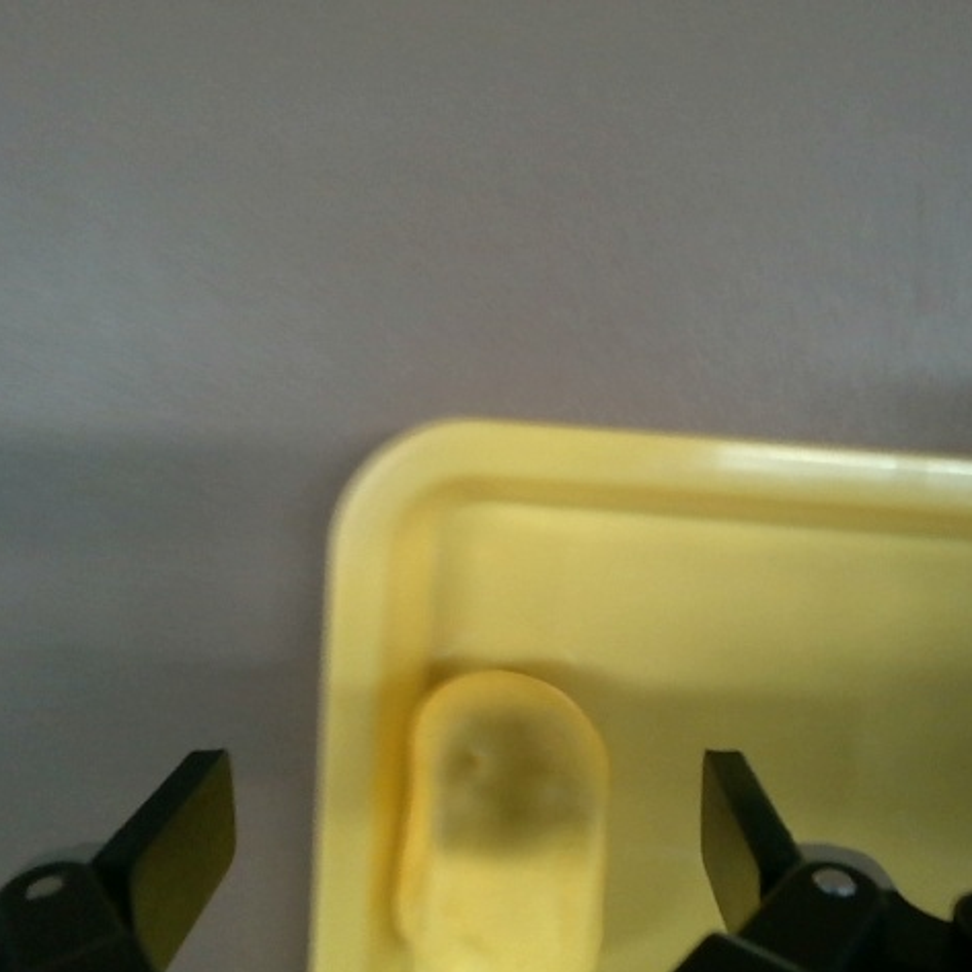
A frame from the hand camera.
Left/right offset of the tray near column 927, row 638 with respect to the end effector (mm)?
right by 129
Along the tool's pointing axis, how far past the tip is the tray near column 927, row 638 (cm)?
6.9
